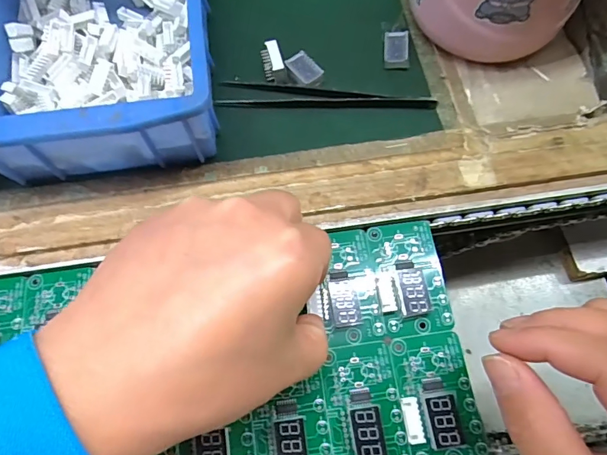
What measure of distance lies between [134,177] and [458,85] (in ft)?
0.67

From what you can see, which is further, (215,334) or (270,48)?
(270,48)

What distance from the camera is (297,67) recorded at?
27.2 cm

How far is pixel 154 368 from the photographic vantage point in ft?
0.41

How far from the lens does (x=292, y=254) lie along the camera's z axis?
0.483ft

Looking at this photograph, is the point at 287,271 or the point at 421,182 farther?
the point at 421,182

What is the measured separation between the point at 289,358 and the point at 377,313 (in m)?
0.08

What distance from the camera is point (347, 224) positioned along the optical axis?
0.800 feet

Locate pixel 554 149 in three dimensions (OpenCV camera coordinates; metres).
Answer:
(0.147, -0.046, 0.254)

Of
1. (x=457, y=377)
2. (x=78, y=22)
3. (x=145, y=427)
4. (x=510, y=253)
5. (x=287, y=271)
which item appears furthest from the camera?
(x=510, y=253)

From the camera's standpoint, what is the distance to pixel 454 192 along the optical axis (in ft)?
0.81

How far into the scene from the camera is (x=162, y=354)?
0.13 metres

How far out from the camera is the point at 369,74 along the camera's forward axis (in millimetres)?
278

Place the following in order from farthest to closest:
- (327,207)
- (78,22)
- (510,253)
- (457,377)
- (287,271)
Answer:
(510,253)
(78,22)
(327,207)
(457,377)
(287,271)

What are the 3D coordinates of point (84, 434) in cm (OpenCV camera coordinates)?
(-5.8, 5.5, 11.4)

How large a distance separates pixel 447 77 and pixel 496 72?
0.03 meters

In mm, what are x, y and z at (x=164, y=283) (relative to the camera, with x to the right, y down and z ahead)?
(-43, 18, 136)

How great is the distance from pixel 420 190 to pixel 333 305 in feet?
0.27

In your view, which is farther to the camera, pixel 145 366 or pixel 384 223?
pixel 384 223

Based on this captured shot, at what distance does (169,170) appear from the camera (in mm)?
250

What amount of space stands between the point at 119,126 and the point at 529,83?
24.4cm

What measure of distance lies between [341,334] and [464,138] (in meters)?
0.13

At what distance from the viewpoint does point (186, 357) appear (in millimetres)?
128
